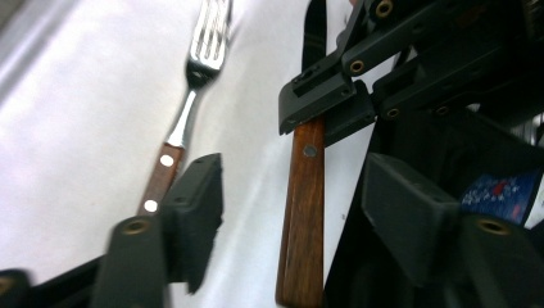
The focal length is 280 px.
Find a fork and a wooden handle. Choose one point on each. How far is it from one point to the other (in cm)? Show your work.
Fork: pixel (211, 35), depth ≈ 19.6 cm
Wooden handle: pixel (299, 286), depth ≈ 8.3 cm
Gap across the image ≈ 13.4 cm
Depth gap = 19.6 - 8.3 = 11.3 cm
Straight-line distance = sqrt(gap across the image^2 + depth gap^2) = sqrt(13.4^2 + 11.3^2) = 17.5 cm
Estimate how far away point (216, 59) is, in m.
0.192
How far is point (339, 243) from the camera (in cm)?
17.7
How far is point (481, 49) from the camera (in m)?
0.106
